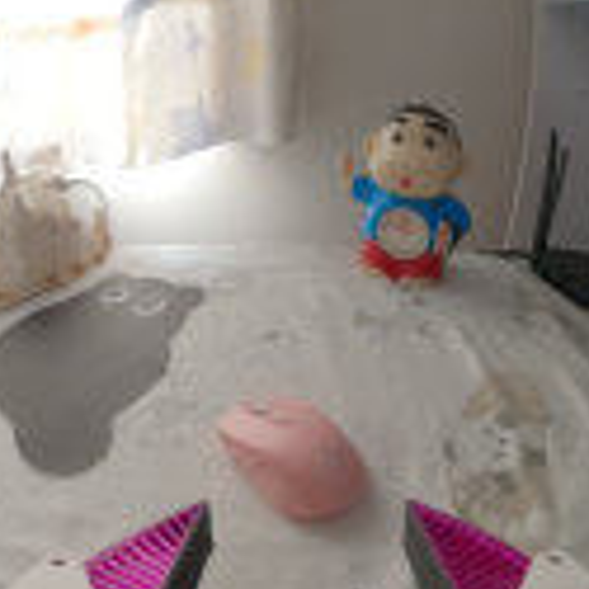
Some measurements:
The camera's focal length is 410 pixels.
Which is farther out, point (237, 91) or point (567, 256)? point (237, 91)
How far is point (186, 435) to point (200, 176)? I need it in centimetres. 63.3 cm
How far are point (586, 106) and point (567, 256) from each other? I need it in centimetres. 40.0 cm
